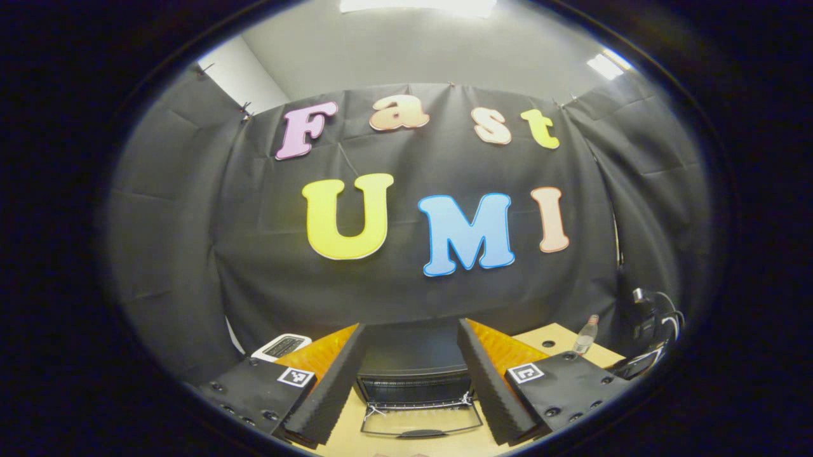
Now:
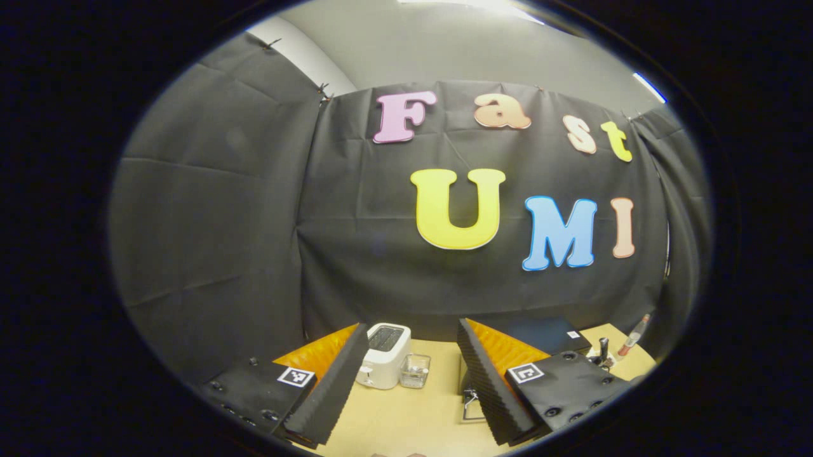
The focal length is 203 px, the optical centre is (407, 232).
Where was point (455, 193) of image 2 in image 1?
[342, 202]
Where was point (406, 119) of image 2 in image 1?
[306, 133]
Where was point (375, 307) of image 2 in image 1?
[286, 319]
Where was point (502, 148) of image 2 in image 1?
[394, 150]
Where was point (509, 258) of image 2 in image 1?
[408, 264]
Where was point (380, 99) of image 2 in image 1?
[287, 115]
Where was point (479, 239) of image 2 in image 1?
[367, 247]
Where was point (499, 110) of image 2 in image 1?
[396, 111]
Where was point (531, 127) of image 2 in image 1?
[429, 124]
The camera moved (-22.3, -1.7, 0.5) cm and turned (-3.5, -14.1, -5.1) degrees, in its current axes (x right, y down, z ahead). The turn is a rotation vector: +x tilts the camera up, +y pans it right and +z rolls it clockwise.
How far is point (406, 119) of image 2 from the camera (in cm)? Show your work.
Same point in image 1: (306, 133)
Lens distortion: too large to triangulate
Estimated depth ≈ 81.5 cm
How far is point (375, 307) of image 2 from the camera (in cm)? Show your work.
Same point in image 1: (286, 319)
Lens distortion: too large to triangulate
Estimated depth ≈ 78.0 cm
